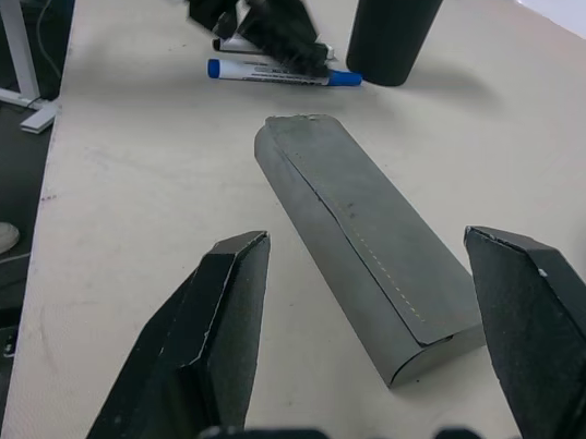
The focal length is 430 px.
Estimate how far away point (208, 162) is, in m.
0.234
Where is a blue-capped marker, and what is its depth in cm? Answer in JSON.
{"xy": [220, 69], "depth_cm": 30.2}
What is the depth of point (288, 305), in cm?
17.8
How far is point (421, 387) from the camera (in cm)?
16.1
